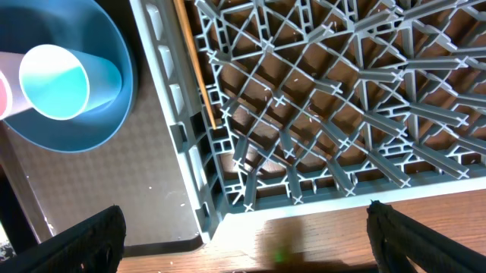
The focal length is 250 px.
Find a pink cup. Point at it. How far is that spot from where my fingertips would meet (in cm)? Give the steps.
Where the fingertips would meet: at (240, 225), depth ~ 9.5 cm
Pink cup: at (14, 103), depth ~ 26.5 cm
Ahead = object depth - fingertip depth = 26.5 - 9.5 = 17.0 cm
Right of the fingertips ~ -24.6 cm
Down from the fingertips ~ -6.9 cm
Straight-line distance = sqrt(ahead**2 + right**2 + down**2) = sqrt(17.0**2 + (-24.6)**2 + (-6.9)**2) = 30.7 cm
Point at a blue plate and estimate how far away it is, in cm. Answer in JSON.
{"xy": [70, 23], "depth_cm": 32.0}
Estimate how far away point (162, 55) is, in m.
0.243
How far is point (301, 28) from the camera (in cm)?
28.4
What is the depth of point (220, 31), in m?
0.295
